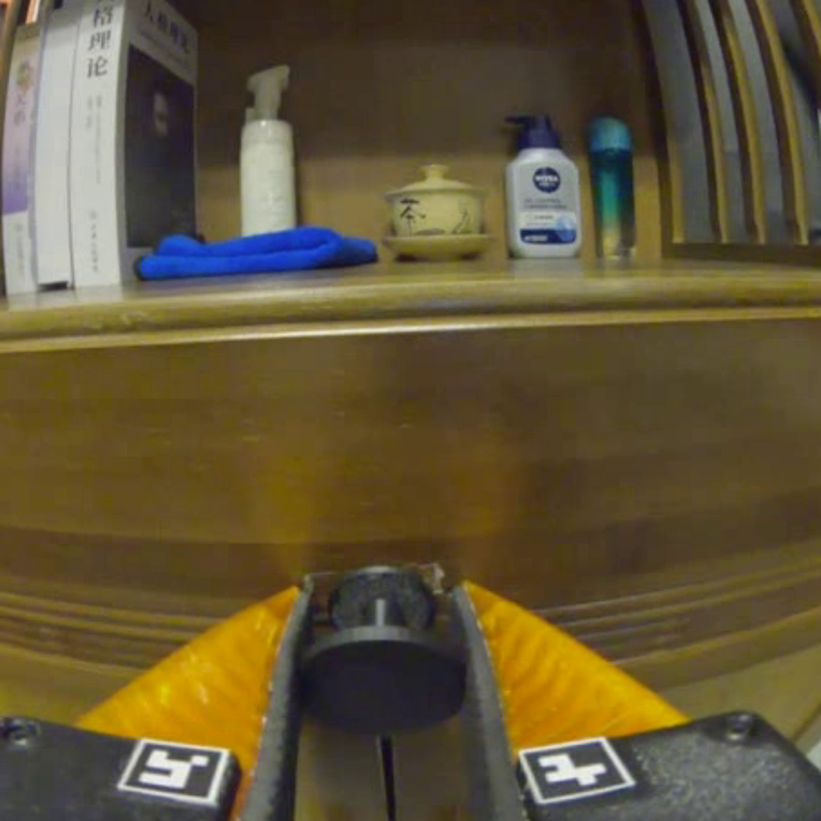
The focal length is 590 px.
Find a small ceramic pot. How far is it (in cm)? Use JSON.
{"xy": [434, 207], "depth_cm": 40.3}
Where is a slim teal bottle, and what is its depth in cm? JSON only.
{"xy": [611, 135], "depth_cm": 43.1}
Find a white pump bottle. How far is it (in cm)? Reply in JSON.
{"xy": [265, 149], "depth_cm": 42.2}
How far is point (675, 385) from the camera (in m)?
0.13
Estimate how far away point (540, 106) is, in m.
0.45
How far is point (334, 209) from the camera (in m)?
0.47
